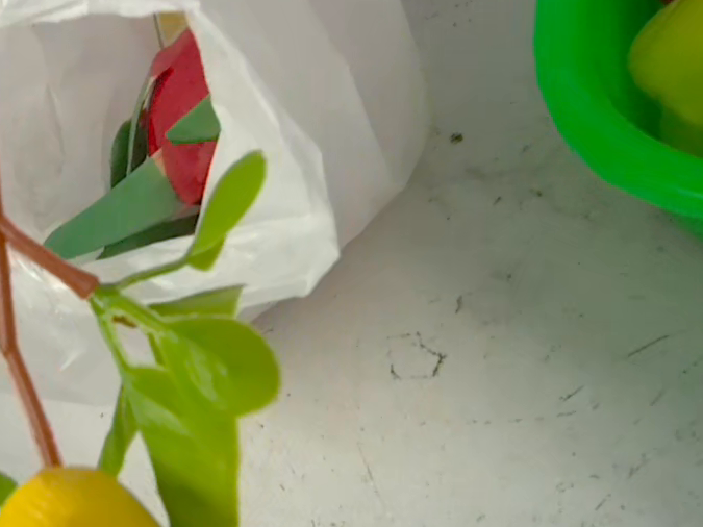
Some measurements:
Question: I'm trying to tell which is farther from the camera, the spot at pixel (572, 111) or the spot at pixel (556, 400).
Answer: the spot at pixel (556, 400)

Question: I'm trying to tell which is farther from the camera, the spot at pixel (603, 435) or the spot at pixel (116, 525).
Answer: the spot at pixel (603, 435)

Question: What's the z-distance of the spot at pixel (540, 361) from the camera? Write numbers in words.
Answer: thirty-three centimetres

